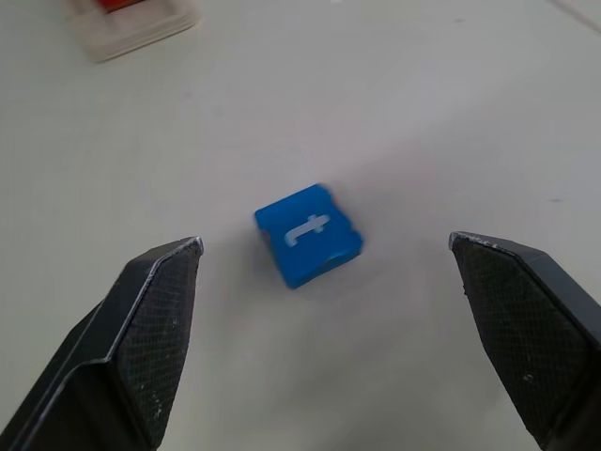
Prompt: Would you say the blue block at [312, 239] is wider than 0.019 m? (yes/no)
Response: Yes.

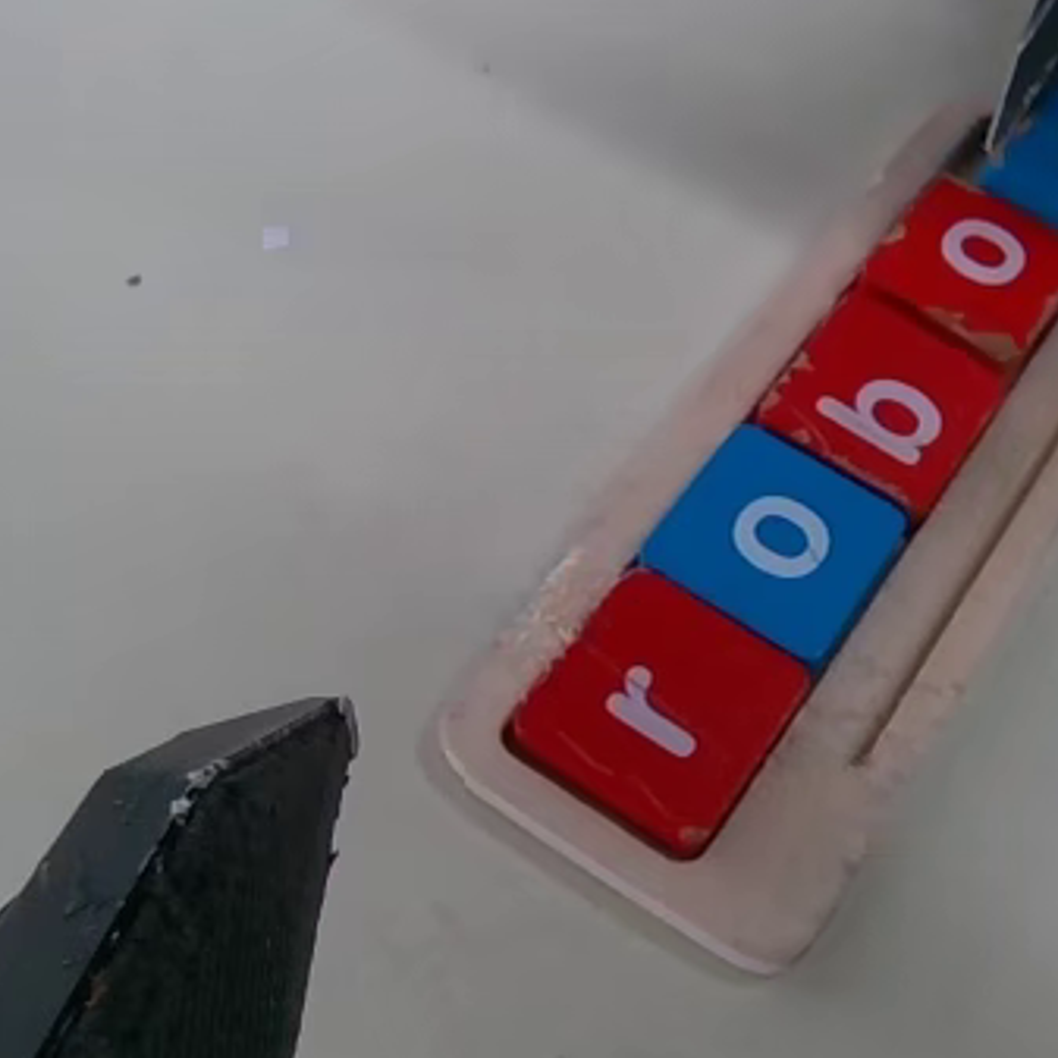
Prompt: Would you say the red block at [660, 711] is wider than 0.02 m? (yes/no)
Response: Yes.

